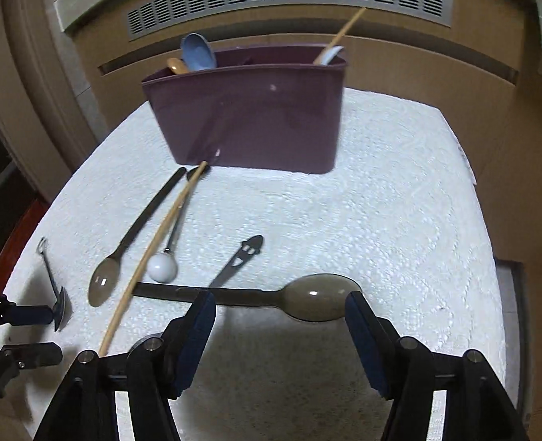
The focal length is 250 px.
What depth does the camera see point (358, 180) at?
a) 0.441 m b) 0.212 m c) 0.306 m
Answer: b)
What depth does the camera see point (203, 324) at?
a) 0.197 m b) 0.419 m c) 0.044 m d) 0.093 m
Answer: d)
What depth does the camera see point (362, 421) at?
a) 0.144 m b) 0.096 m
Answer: b)
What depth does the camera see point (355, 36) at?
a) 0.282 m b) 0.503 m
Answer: a)
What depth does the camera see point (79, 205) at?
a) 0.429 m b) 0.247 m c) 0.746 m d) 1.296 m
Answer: b)
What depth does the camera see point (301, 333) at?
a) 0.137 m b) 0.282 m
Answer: a)
